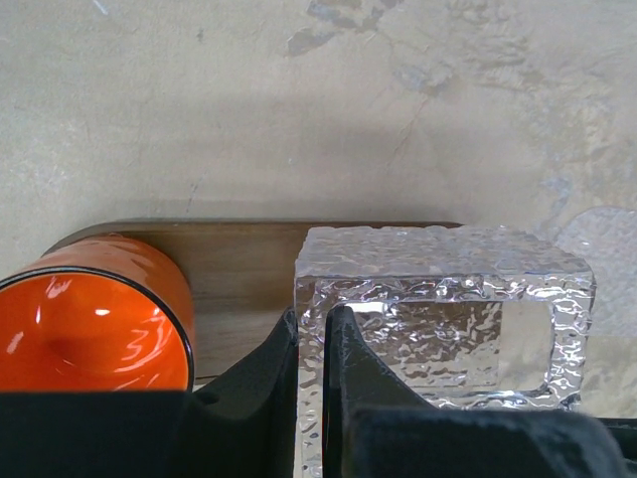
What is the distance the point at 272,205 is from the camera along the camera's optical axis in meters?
0.291

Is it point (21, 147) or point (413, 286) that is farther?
point (21, 147)

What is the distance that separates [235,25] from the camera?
0.875 ft

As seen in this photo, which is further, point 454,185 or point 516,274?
point 454,185

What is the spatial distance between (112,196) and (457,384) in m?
0.221

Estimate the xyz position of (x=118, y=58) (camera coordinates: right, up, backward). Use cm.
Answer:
(-11.4, 10.3, -25.5)

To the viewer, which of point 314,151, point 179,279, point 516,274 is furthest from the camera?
point 314,151

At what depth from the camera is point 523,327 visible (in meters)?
0.146

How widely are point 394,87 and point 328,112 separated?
52mm

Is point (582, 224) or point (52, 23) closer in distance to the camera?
point (52, 23)

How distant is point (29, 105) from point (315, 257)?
19.8cm

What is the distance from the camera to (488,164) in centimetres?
32.7

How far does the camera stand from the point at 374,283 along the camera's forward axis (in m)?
0.139

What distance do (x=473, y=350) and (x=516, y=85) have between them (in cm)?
25.1

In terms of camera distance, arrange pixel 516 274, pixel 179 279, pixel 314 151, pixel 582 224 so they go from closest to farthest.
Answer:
pixel 516 274 → pixel 179 279 → pixel 314 151 → pixel 582 224

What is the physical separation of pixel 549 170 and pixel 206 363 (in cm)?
29.9

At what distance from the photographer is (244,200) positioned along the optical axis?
28.5 cm

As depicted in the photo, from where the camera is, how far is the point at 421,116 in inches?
12.07

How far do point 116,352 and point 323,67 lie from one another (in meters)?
0.214

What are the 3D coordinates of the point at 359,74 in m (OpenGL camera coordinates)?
(0.028, 0.110, -0.291)

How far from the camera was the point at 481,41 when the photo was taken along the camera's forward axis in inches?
12.14

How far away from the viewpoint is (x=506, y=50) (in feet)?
1.032

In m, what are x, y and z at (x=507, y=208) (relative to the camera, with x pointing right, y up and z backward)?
(0.152, 0.024, -0.339)
